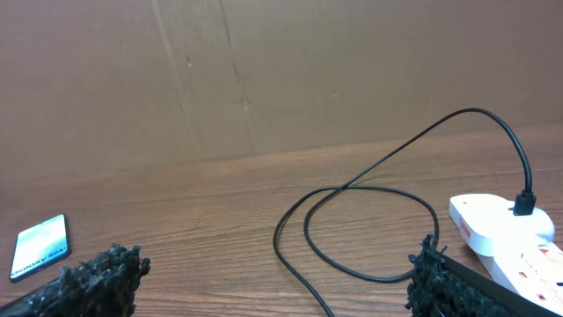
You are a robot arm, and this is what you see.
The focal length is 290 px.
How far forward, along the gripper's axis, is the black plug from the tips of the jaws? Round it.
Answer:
Still 15cm.
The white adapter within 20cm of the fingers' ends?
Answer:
No
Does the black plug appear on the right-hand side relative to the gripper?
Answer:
Yes
